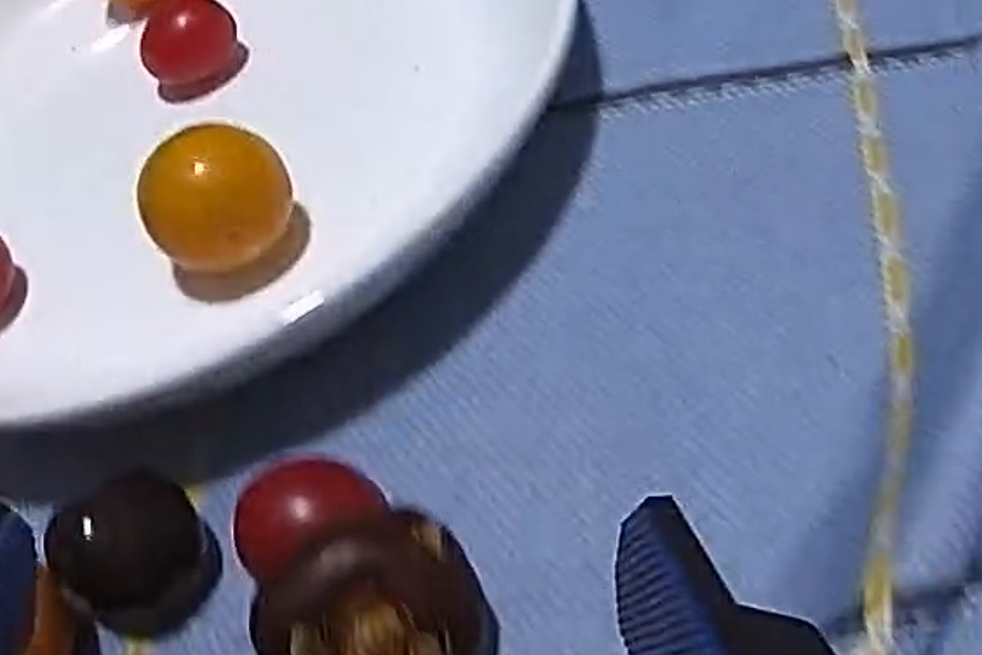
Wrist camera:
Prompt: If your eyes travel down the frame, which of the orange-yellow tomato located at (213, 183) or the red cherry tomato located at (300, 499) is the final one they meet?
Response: the red cherry tomato

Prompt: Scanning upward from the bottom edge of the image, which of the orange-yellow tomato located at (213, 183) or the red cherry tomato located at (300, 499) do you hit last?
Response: the orange-yellow tomato

